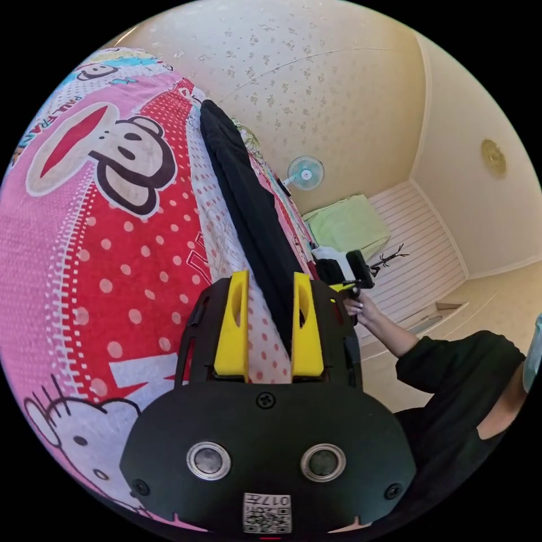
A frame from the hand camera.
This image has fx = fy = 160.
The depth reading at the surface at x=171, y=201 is 13 cm.
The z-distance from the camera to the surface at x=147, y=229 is 9 cm.
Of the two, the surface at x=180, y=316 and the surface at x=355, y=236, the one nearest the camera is the surface at x=180, y=316.
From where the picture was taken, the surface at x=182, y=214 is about 13 cm away.
